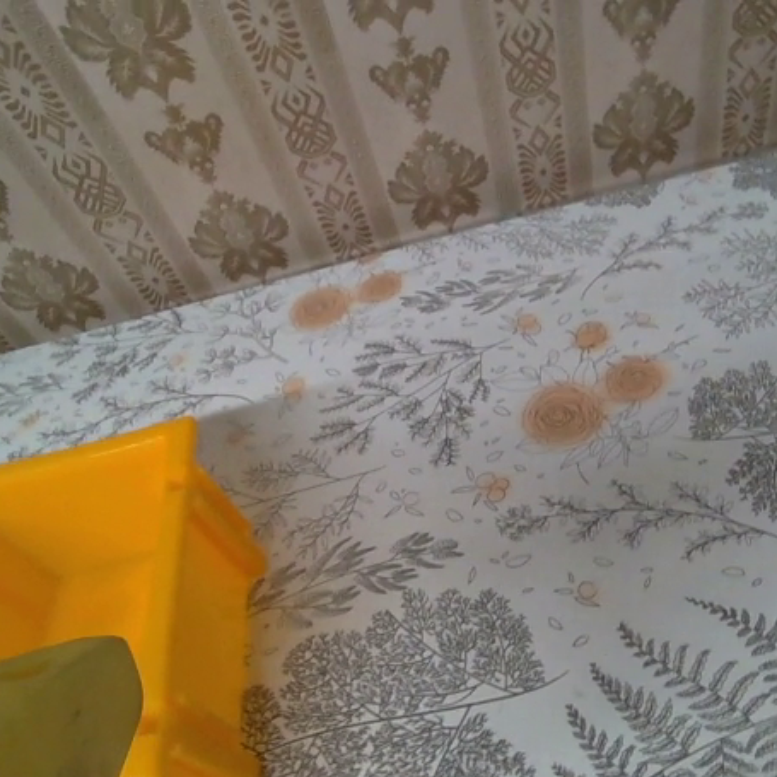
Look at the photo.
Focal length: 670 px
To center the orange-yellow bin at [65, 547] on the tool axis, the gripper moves 18 cm left and 12 cm down.
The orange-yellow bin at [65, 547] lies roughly 28 cm from the fingertips.
